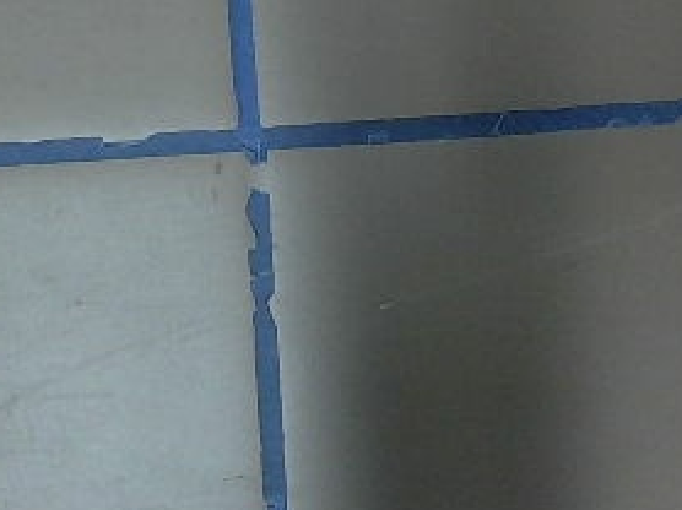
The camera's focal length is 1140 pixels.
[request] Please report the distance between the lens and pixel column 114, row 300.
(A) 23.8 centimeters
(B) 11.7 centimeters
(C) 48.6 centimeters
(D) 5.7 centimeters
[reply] C
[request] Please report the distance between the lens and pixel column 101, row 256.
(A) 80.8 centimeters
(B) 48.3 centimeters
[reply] B
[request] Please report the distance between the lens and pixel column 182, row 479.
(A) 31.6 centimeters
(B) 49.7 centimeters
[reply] B
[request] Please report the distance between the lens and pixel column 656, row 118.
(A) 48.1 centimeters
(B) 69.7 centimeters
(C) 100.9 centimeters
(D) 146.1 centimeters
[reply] A
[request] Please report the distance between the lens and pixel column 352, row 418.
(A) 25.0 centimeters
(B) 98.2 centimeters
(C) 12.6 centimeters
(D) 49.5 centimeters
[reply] D
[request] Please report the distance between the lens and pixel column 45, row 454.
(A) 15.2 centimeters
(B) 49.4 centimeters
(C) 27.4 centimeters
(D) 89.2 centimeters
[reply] B
